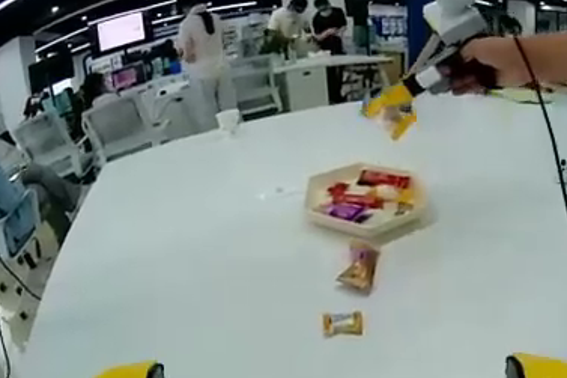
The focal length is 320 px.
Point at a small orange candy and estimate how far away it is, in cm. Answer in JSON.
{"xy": [342, 324], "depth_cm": 32.5}
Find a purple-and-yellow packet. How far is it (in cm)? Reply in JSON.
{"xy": [358, 268], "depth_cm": 37.7}
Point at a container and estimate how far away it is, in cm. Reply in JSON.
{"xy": [366, 202], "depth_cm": 51.2}
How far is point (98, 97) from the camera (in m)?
1.70
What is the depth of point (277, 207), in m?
0.55
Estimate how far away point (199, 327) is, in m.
0.33
